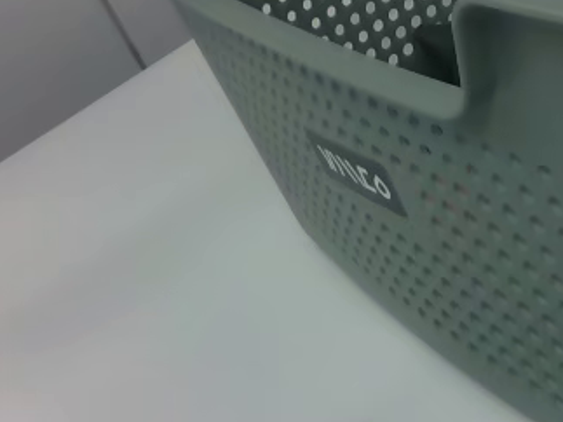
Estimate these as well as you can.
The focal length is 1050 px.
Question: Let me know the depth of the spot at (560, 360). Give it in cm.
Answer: Approximately 30.5 cm

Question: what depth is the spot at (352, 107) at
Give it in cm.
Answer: Approximately 31.5 cm

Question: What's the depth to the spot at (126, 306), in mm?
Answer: Approximately 542 mm

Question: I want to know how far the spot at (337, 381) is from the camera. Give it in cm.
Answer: Approximately 43.3 cm

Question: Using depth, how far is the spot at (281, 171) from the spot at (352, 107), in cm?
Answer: Approximately 14.7 cm

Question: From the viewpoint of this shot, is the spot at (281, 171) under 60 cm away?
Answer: Yes

